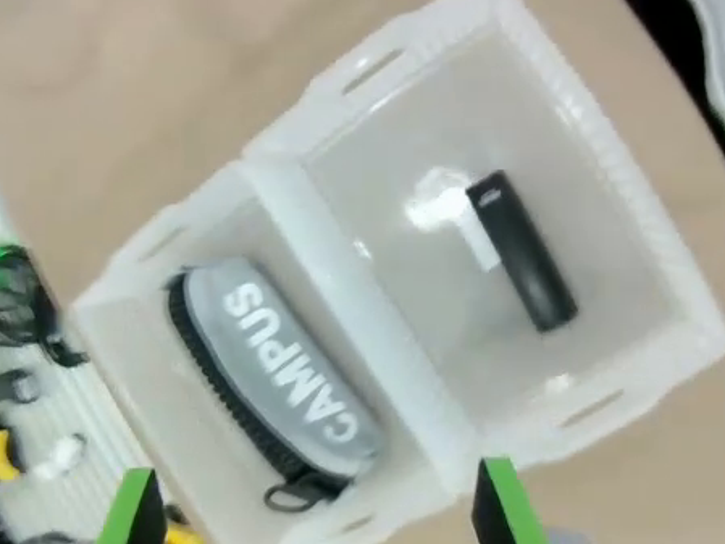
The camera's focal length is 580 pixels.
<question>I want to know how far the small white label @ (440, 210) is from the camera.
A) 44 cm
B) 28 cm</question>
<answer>A</answer>
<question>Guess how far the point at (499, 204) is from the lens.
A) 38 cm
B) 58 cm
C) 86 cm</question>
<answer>A</answer>
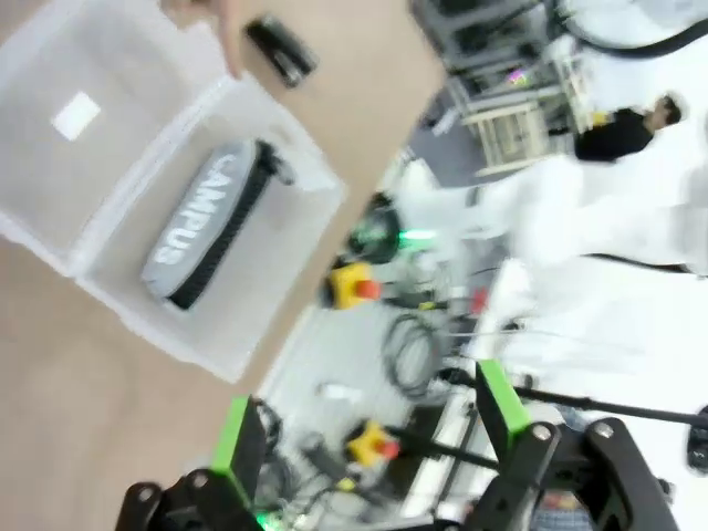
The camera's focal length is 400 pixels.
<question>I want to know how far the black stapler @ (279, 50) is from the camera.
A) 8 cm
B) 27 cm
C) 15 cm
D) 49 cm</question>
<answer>D</answer>
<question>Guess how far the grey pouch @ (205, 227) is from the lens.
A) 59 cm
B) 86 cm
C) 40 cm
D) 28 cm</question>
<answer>C</answer>
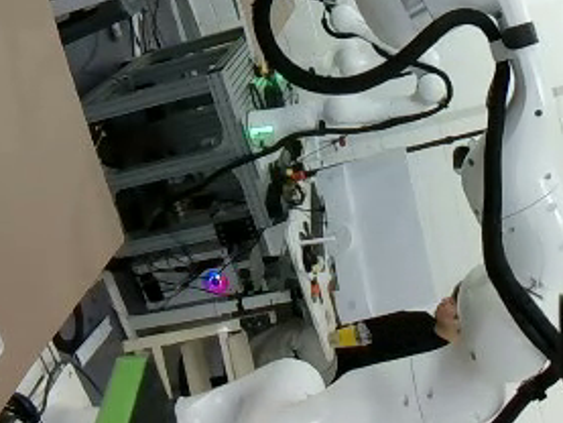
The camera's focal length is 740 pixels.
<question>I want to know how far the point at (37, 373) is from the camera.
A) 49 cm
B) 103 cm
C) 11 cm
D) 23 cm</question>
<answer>B</answer>
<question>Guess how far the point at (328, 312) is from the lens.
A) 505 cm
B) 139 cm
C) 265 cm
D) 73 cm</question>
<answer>C</answer>
